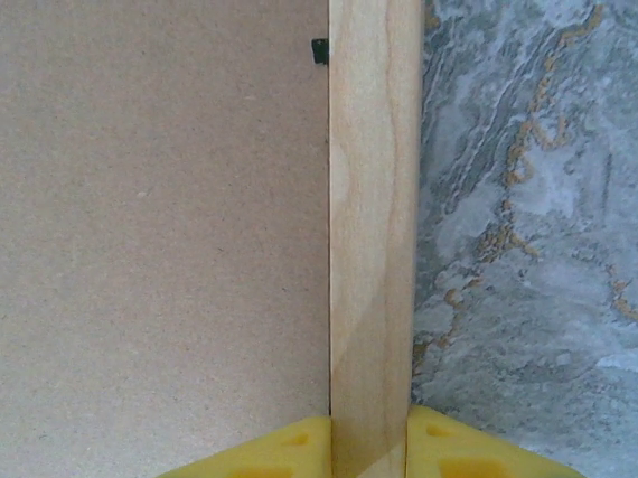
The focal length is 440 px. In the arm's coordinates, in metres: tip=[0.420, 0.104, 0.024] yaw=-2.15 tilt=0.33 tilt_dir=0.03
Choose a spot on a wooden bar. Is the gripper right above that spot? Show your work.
Wooden bar: pixel (376, 34)
Where the gripper would land: (364, 434)
Gap right in the image ≈ 0.005 m
Gap up in the image ≈ 0.078 m
Image right, in the arm's axes = (cos(yaw), sin(yaw)) = (cos(-2.15), sin(-2.15)) = (-0.547, -0.837)
Image up, in the arm's axes = (-sin(yaw), cos(yaw)) = (0.837, -0.547)
Move = gap right × image right + gap up × image up = 0.005 × (-0.547, -0.837) + 0.078 × (0.837, -0.547) = (0.063, -0.047) m
Target = tip + move = (0.420, 0.104) + (0.063, -0.047) = (0.483, 0.057) m
Length of the move = √(0.063² + (-0.047)²) = 0.079 m
Lined up (within 0.02 m)? 0.079 ≥ 0.02, so no
